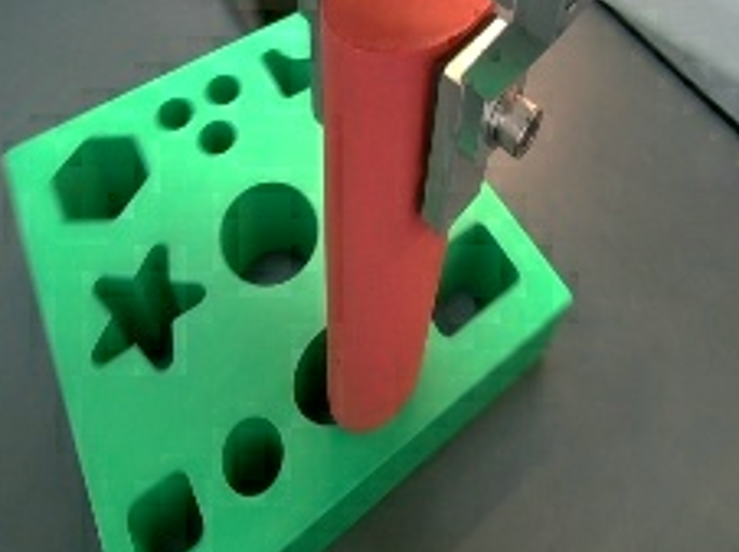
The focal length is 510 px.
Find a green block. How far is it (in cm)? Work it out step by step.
Location: (174, 230)
Opposite edges: (53, 131), (378, 498)
Size in the image = √((378 − 53)² + (498 − 131)²) = 490 px
Actual size ≈ 24.6 cm
Distance from the camera = focal length × actual size / size in the image = 510 × 24.6 / 490 = 25.6 cm
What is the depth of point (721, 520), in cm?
26.5
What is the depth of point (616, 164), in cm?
37.5
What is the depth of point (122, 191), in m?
0.33
